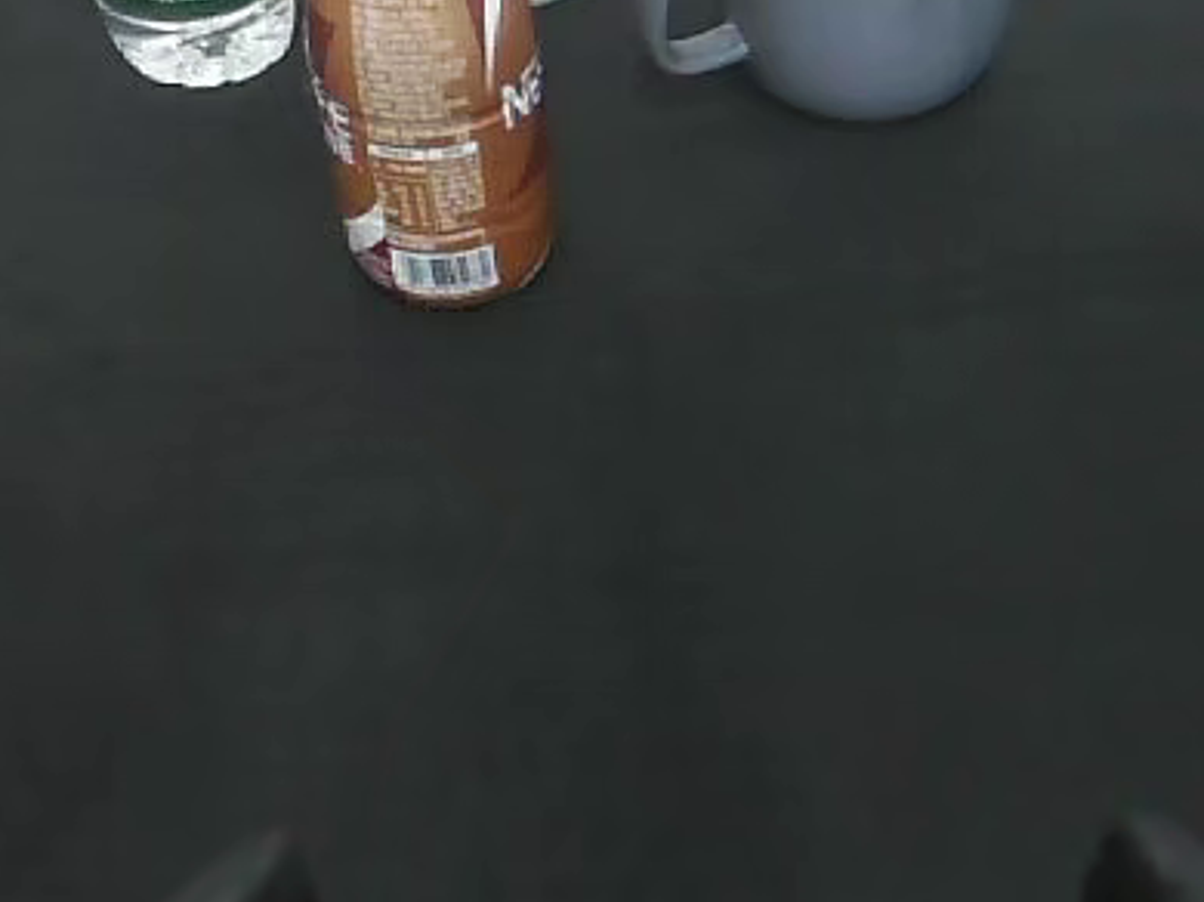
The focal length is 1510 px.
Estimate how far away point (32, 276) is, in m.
0.389
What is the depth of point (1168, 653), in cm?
31.7
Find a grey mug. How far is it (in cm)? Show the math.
Pixel: (862, 10)
Edge pixels: (640, 30), (1004, 30)
Apparent span = 1004 - 640 = 364 px
True span: about 10.2 cm
Depth = focal length * true span / apparent span = 1510 * 10.2 / 364 = 42.3 cm
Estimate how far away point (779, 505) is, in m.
0.341
